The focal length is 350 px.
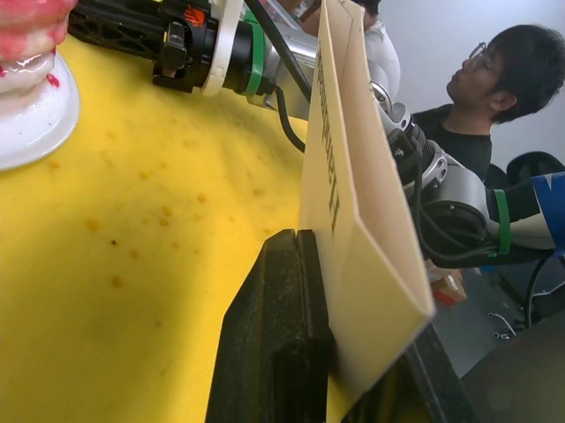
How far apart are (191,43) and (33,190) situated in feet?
0.446

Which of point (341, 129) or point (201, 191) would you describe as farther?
point (201, 191)

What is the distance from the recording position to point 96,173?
16.9cm

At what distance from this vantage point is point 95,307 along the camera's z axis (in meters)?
0.136

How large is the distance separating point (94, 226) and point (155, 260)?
3.1cm

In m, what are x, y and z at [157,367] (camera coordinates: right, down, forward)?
(-0.050, 0.064, 0.140)

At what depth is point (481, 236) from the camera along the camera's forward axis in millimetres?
292

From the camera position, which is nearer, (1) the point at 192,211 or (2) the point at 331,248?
(2) the point at 331,248

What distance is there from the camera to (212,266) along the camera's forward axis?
191mm

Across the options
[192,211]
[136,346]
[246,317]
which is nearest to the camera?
[246,317]

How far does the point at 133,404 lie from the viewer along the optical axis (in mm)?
128

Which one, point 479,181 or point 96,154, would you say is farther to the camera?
point 479,181

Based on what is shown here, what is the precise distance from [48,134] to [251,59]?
0.479ft

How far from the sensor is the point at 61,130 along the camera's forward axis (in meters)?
0.147

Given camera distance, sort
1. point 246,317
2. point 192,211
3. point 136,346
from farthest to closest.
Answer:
point 192,211
point 136,346
point 246,317

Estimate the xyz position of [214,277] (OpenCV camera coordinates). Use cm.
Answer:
(-3.6, 3.6, 18.7)

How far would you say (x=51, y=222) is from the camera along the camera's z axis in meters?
0.142

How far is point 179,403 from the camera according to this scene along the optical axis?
139 mm

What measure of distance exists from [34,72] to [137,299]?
98 mm

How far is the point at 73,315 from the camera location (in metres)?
0.130

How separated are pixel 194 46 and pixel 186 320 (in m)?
0.171

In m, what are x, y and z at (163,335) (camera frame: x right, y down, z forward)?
(-0.051, 0.054, 0.149)

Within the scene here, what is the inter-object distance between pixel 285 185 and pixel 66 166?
170mm
